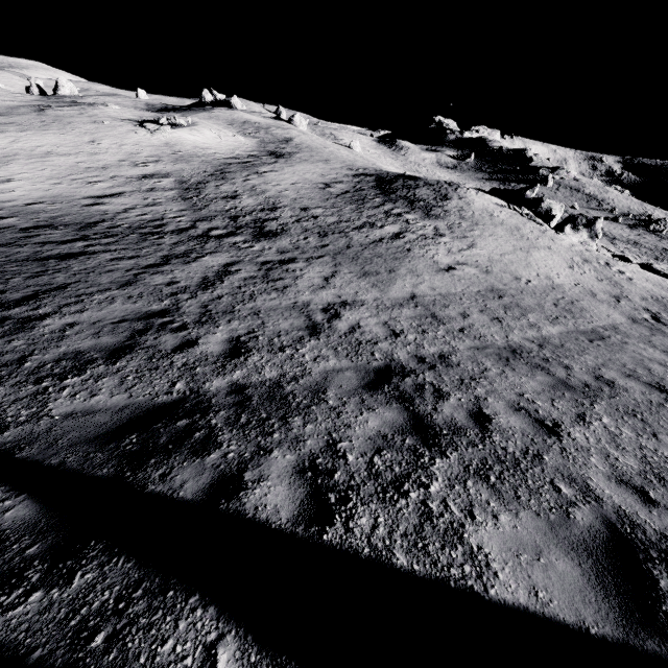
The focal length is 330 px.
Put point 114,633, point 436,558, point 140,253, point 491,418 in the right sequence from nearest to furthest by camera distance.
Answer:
point 114,633 < point 436,558 < point 491,418 < point 140,253

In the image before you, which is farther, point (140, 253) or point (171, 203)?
point (171, 203)

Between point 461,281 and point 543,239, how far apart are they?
42.5ft

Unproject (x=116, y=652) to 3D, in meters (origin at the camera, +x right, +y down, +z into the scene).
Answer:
(-1.43, 2.10, 2.20)

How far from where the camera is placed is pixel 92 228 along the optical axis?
15.1 metres

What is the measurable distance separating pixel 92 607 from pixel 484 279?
1559 cm

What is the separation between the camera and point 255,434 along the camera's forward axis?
457 cm

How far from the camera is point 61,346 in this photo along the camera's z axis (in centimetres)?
649

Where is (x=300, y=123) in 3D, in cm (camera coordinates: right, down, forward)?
(-701, -4345, 6900)

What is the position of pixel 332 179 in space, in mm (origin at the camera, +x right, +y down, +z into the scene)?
(-146, -14502, 31250)

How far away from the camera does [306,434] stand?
4.63m

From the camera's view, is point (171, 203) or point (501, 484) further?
point (171, 203)

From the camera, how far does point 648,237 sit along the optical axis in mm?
58594

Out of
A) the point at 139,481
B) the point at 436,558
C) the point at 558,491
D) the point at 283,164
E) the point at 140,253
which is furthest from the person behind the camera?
the point at 283,164

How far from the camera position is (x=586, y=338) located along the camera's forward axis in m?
10.2

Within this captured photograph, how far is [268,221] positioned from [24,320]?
1389 cm

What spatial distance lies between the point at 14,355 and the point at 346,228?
16474 mm

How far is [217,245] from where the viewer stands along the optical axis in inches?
581

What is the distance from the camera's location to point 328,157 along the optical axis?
4416 cm

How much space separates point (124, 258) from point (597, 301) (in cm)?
1913

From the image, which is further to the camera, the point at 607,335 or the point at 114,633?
the point at 607,335

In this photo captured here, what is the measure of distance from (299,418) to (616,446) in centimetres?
496

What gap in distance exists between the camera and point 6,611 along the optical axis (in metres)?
2.40
